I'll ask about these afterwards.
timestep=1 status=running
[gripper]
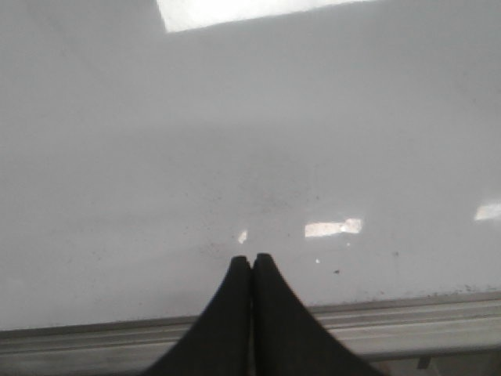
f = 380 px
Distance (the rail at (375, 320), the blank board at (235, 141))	3 inches
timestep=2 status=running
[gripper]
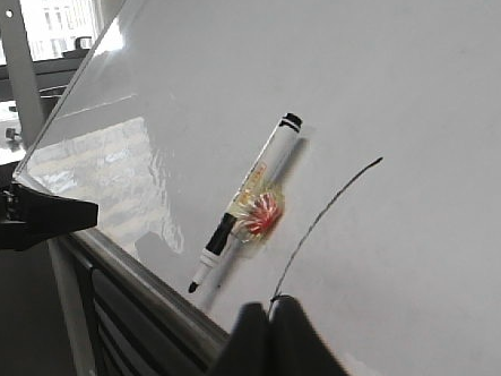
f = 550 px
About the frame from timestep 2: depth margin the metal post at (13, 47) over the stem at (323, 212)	18 inches
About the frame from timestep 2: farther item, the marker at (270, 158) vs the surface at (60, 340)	the surface at (60, 340)
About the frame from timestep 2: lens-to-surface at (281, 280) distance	14 inches
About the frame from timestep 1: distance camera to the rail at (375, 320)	6 inches
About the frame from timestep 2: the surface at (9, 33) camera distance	32 inches
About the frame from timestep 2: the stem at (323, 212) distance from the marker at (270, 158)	2 inches
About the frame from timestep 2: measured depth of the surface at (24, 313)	44 inches
